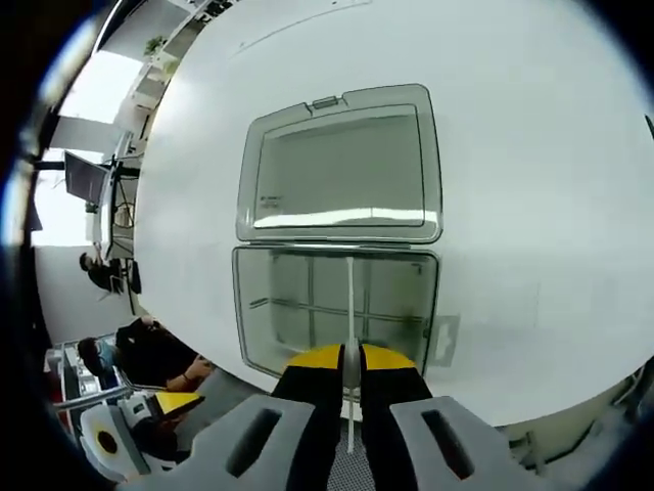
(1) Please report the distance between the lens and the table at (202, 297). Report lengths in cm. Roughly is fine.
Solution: 26cm
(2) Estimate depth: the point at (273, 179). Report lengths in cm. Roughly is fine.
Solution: 17cm
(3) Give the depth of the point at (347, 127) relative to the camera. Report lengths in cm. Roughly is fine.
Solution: 16cm
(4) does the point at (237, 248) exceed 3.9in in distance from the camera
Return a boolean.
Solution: true
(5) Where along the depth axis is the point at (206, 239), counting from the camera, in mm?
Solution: 254mm
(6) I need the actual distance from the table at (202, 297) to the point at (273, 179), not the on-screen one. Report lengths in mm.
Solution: 218mm
